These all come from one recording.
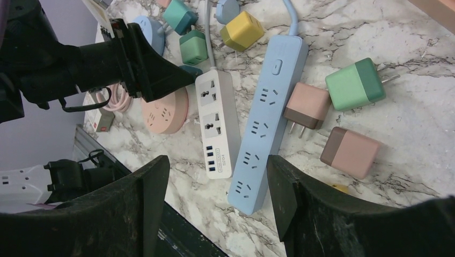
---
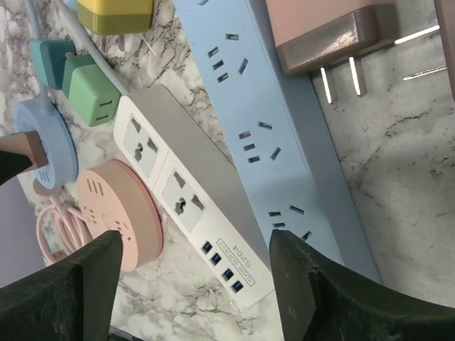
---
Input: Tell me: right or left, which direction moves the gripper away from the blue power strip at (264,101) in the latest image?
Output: left
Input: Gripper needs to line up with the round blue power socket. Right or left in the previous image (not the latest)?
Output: left
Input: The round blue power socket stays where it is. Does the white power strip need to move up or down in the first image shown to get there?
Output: up
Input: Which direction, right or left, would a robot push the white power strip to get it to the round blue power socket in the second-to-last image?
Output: left
